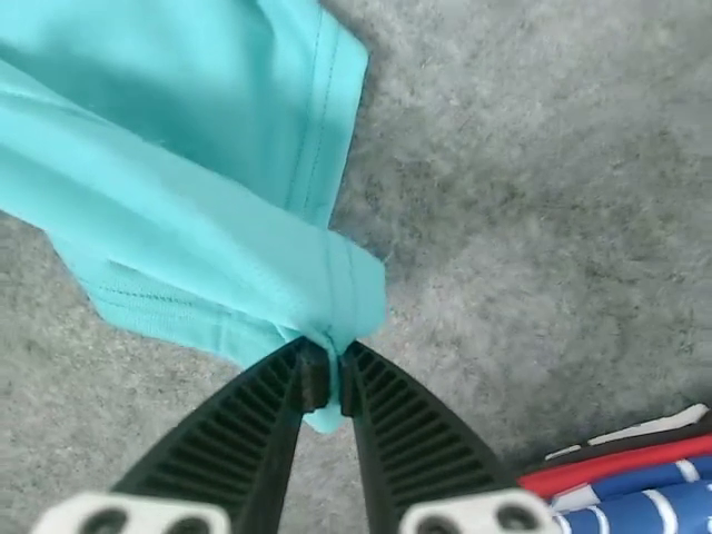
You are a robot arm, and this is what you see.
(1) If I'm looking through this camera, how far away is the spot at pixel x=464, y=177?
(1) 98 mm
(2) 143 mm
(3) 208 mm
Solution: (3) 208 mm
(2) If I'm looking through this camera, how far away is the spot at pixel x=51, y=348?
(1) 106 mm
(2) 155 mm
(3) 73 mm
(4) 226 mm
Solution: (4) 226 mm
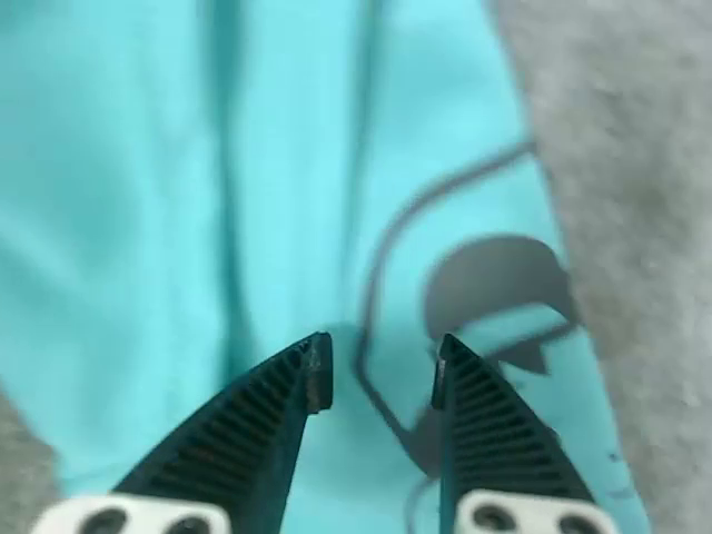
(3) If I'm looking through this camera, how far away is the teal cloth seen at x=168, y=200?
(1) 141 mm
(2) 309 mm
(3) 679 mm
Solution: (1) 141 mm
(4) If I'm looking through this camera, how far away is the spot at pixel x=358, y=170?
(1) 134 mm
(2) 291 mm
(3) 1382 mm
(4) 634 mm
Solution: (1) 134 mm
